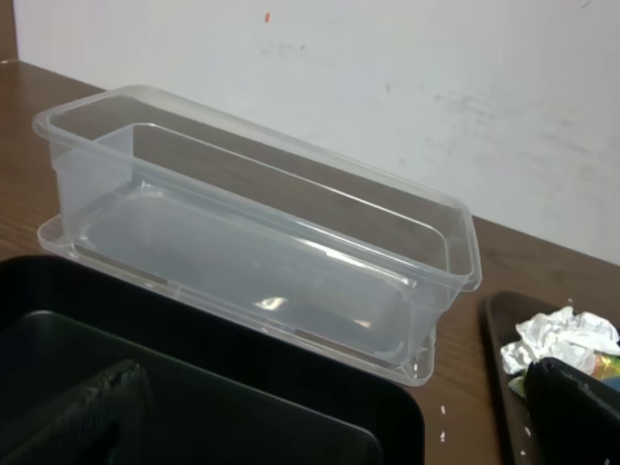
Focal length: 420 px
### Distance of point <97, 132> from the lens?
Roughly 35.2 cm.

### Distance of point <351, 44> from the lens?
Roughly 53.0 cm.

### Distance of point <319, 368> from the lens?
Roughly 26.2 cm.

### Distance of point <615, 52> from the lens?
Roughly 47.5 cm.

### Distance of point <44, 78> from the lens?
Roughly 61.4 cm.

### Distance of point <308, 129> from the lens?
Roughly 59.6 cm.

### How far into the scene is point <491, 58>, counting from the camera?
Roughly 50.5 cm.

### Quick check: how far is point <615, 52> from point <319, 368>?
Roughly 51.4 cm.

